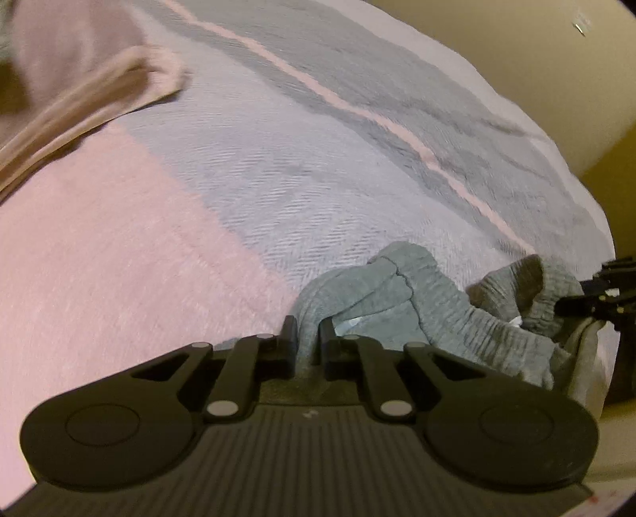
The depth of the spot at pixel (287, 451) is 5.1 centimeters.
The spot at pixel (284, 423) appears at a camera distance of 6.1 centimeters.
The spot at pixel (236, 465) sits 4.6 centimeters from the camera.
